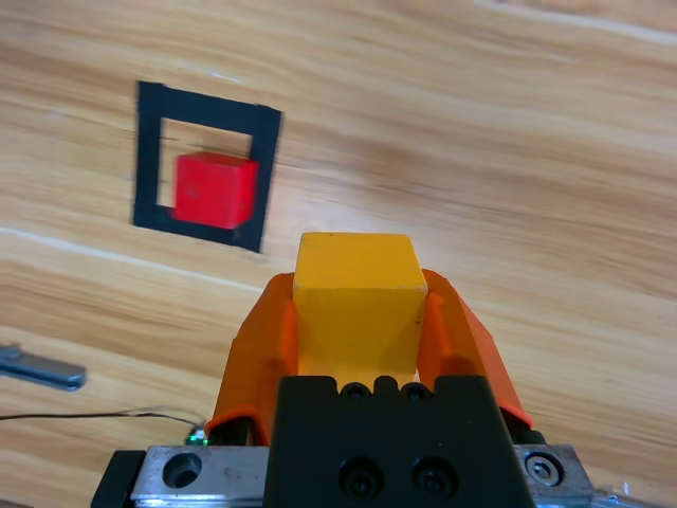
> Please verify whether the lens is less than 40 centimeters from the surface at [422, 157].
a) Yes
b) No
a
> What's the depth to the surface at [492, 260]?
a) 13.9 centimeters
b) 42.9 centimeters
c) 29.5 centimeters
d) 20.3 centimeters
c
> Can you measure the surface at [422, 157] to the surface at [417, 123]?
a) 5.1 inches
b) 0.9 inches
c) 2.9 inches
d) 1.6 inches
b
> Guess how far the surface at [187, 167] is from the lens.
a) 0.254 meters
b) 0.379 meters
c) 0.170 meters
a
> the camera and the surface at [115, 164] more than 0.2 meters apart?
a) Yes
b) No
a
